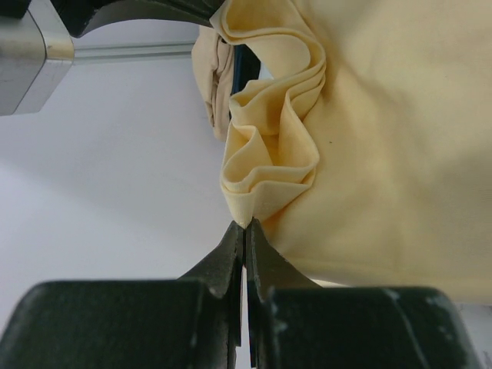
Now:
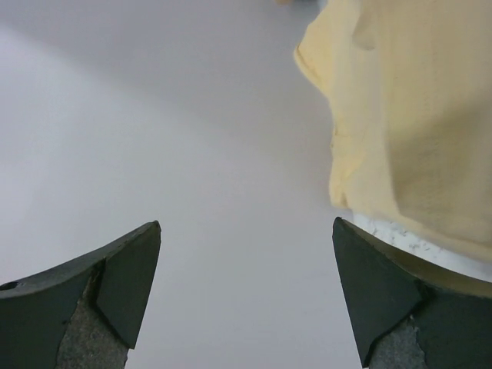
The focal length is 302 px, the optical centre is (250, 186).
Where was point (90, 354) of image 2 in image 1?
on the gripper
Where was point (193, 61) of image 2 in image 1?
[150, 178]
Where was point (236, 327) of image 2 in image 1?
out of view
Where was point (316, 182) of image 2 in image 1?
hidden
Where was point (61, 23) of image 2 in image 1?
[29, 143]
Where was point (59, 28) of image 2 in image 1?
[27, 147]
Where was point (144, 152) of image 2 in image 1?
[100, 257]
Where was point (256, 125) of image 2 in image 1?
[204, 231]
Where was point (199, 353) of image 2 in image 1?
out of view
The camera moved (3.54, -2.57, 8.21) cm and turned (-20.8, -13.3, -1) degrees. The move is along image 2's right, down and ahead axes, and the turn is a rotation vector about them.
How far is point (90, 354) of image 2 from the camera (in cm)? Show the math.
In image 1: it moves with the camera, so can't triangulate
Depth ≈ 8.3 cm
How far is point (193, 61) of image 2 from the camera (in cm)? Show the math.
In image 1: (150, 178)
Lens distortion: small
Without the rotation = (150, 178) rotated by (20.8, 13.3, 1) degrees = (221, 64)
Shift in x = 221 − 193 = 28 px
Pixels from centre = 221 − 250 = -29 px
Depth = (focal length × move right − pixels from centre × move ahead) ÷ shift = (302 × 3.54 − (-29) × 8.21) ÷ 28 = (1069.08 − (-238.09)) ÷ 28 = 1307.17 ÷ 28 = 46.7 cm
